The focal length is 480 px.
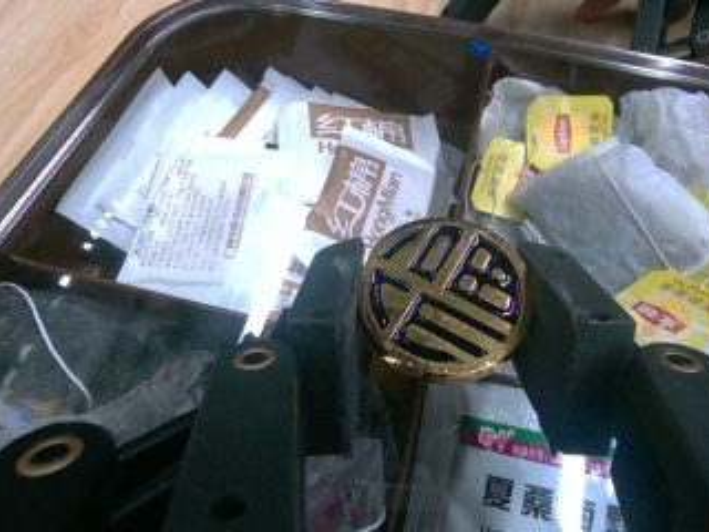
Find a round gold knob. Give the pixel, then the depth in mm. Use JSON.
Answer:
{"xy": [442, 300], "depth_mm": 79}

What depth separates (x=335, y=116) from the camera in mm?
194

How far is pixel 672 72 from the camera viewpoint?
0.16 m

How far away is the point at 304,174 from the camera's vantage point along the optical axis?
0.18 meters

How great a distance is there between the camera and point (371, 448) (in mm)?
105

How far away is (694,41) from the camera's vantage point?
0.619 ft

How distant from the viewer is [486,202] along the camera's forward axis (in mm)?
170

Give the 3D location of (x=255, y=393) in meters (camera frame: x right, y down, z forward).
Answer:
(-0.013, 0.017, 0.064)

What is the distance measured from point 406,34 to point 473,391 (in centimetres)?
13.6

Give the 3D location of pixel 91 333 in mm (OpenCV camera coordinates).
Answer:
(-71, 18, 137)

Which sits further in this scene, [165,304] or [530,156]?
[530,156]

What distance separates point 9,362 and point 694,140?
211 millimetres

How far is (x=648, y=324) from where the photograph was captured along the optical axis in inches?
4.82

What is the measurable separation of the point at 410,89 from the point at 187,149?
0.10 metres

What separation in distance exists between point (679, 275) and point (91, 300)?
0.17 metres

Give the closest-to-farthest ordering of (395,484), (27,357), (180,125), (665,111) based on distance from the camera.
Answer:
1. (395,484)
2. (27,357)
3. (665,111)
4. (180,125)

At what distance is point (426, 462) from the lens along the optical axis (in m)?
0.12

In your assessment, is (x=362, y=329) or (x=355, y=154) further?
(x=355, y=154)
